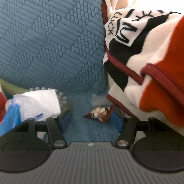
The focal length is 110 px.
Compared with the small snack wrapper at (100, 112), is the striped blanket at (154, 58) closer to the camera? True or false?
True.
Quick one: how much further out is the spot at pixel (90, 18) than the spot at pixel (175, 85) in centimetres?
Relative to the camera, the spot at pixel (90, 18) is deeper than the spot at pixel (175, 85) by 13.7 cm.
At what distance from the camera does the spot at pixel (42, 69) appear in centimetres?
The camera sees the spot at pixel (42, 69) at a depth of 25.4 cm.
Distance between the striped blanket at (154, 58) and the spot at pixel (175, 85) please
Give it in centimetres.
As the crow flies, the striped blanket at (154, 58) to the spot at pixel (175, 85) is 3.7 cm.
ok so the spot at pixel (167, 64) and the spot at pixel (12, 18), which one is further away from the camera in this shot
Comparing the spot at pixel (12, 18) and the spot at pixel (167, 64), the more distant object is the spot at pixel (12, 18).
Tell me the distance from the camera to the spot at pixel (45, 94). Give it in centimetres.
From the viewpoint of this photo, the spot at pixel (45, 94) is 18.9 cm away.
